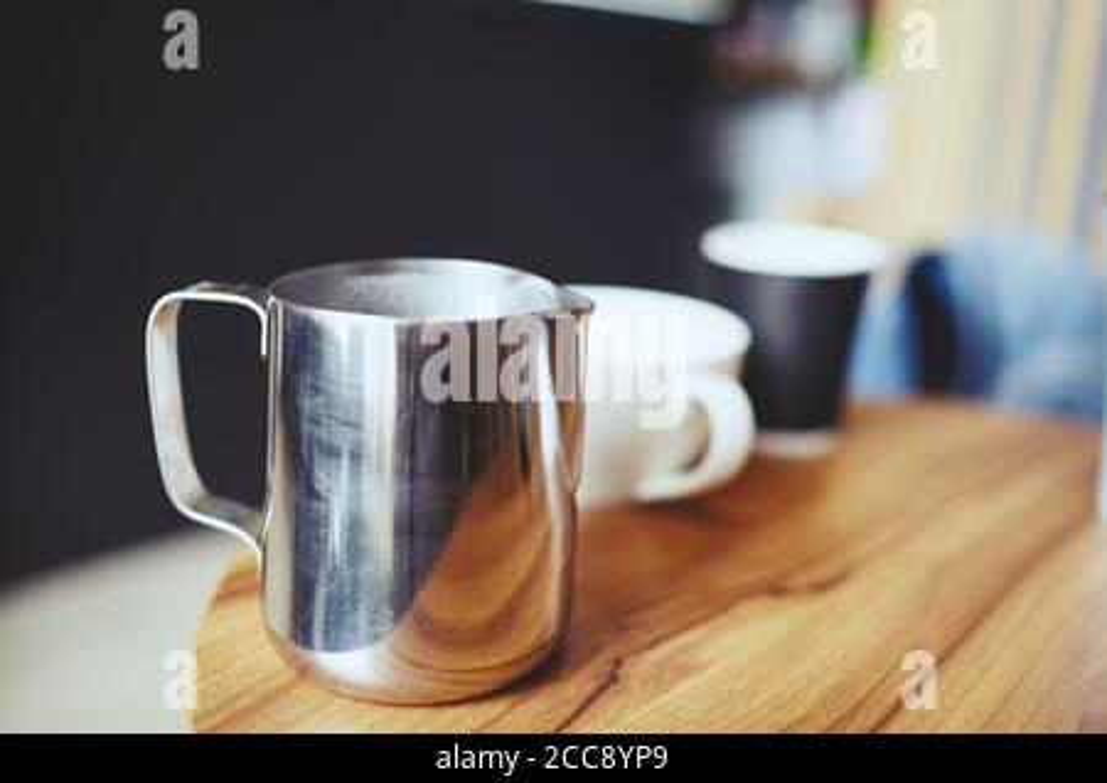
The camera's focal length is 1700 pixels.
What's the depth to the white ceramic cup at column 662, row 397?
approximately 55.4 cm
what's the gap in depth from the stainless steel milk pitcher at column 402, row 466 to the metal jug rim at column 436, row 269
approximately 6.9 cm
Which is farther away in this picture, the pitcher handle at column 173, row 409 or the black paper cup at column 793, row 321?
the black paper cup
